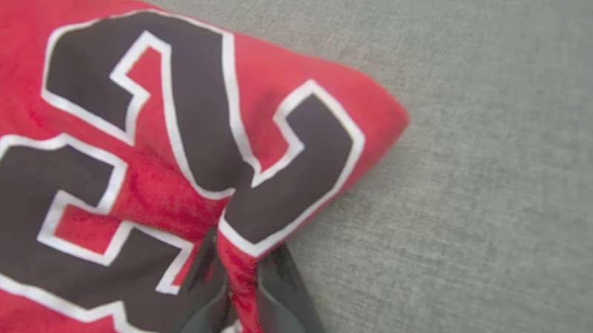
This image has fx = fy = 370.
Prompt: distance camera the spot at (585,227)
Answer in a sentence.
Response: The estimated depth of the spot at (585,227) from the camera is 9.0 cm.

Prompt: Is the spot at (571,258) out past 13 cm from the camera?
Response: No.

Prompt: Looking at this photo, what's the depth of the spot at (451,59)? Answer in a sentence.
Response: The camera sees the spot at (451,59) at a depth of 12.3 cm.

Prompt: Would you say the spot at (376,227) or the spot at (498,15) is farther from the camera? Answer in a sentence.
Response: Of the spot at (376,227) and the spot at (498,15), the one with the larger depth is the spot at (498,15).

Prompt: What distance separates the spot at (571,258) from the spot at (376,227)? Answer in a sentence.
Response: In the real scene, the spot at (571,258) and the spot at (376,227) are separated by 4.0 cm, point to point.

Prompt: How far into the scene is the spot at (496,24), counting from the camera? Answer in a sentence.
Response: From the lens, the spot at (496,24) is about 12.9 cm away.

Prompt: How far is the spot at (504,82) from where the picture was taken? Tell me briefly.
Response: The spot at (504,82) sits 11.5 cm from the camera.

